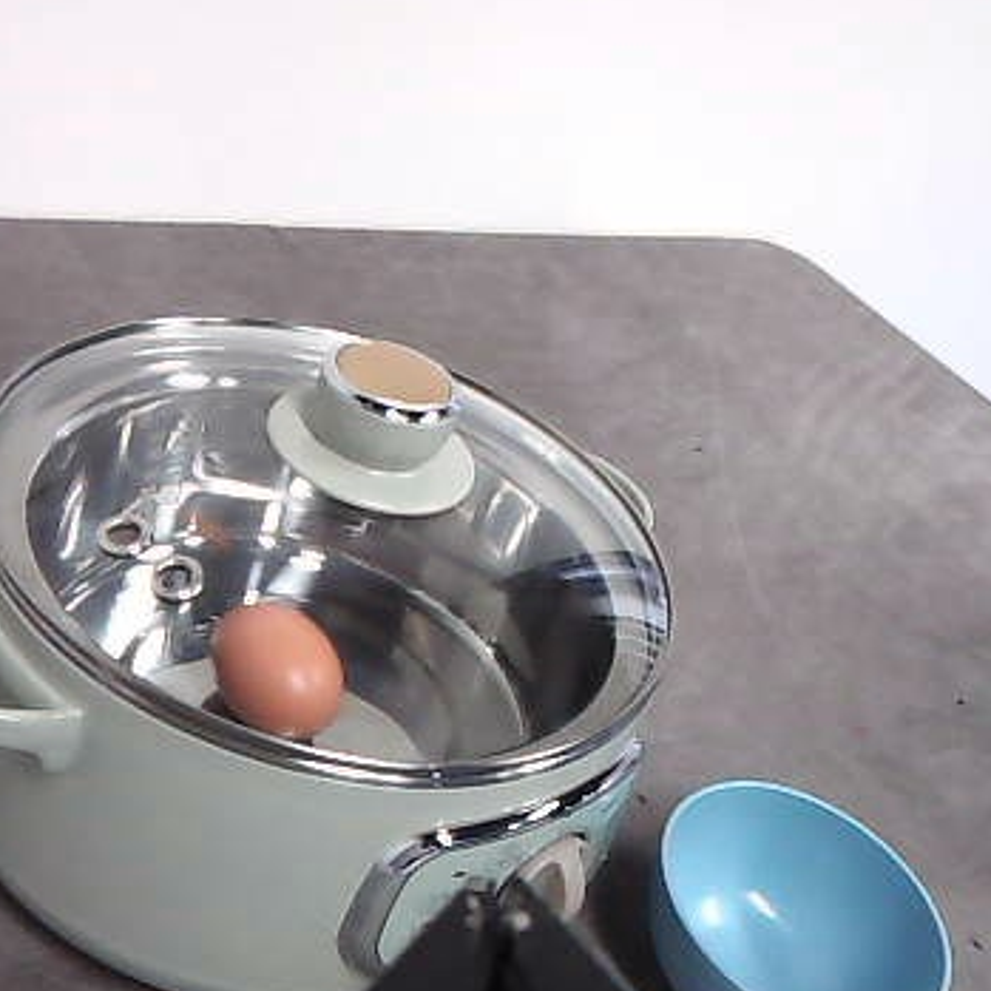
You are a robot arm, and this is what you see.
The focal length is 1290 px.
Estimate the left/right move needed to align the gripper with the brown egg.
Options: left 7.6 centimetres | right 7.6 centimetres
left 7.6 centimetres
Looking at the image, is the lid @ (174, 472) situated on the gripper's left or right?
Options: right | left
left
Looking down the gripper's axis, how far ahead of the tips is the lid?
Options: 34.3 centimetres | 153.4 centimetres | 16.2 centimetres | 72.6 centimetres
34.3 centimetres
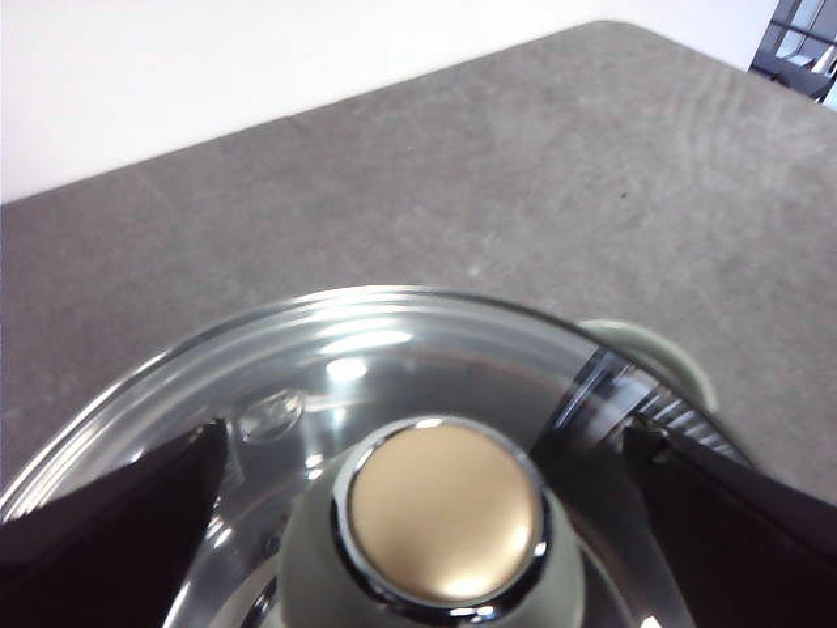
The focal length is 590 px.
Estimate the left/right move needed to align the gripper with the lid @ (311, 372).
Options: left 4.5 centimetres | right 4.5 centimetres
left 4.5 centimetres
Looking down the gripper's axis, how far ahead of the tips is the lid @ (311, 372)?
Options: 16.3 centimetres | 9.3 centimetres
9.3 centimetres
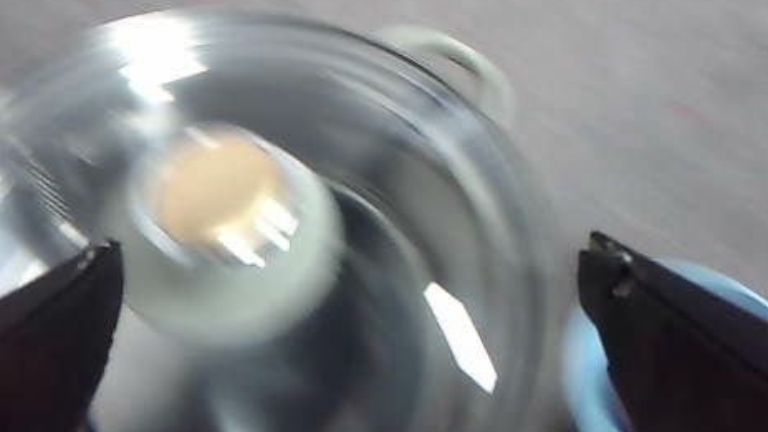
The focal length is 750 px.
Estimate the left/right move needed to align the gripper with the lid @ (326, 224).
left 0.9 centimetres
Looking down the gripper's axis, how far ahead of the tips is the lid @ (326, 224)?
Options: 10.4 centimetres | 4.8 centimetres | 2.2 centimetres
10.4 centimetres
